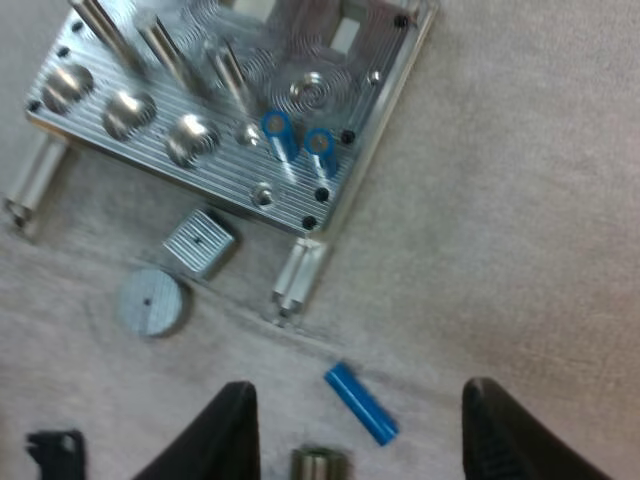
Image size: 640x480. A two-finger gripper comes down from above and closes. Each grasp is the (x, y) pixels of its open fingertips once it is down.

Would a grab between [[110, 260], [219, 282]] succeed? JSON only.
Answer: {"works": false, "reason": "blocked"}

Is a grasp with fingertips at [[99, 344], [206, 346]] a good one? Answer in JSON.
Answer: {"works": false, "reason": "slips"}

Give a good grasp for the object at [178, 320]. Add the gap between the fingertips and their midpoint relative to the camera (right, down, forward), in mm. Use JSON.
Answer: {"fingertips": [[107, 298], [212, 308]], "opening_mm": 83, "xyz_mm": [-130, 42, 472]}

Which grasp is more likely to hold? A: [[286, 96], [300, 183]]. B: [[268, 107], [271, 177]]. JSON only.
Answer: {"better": "B", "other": "blocked"}

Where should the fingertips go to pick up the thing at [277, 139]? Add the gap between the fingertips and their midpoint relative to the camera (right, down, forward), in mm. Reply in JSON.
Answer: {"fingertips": [[265, 164], [294, 115]], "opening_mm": 39, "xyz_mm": [-33, -75, 418]}

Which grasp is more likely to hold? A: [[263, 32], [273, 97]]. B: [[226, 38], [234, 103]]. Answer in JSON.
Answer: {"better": "B", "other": "misses"}

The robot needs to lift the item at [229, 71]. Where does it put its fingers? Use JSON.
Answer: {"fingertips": [[206, 90], [254, 53]]}

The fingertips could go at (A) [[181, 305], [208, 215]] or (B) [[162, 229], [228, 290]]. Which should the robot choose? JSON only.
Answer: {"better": "B", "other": "blocked"}

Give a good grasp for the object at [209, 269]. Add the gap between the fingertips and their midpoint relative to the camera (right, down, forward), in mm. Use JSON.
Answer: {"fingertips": [[174, 225], [232, 277]], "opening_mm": 63, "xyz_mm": [-98, 1, 477]}

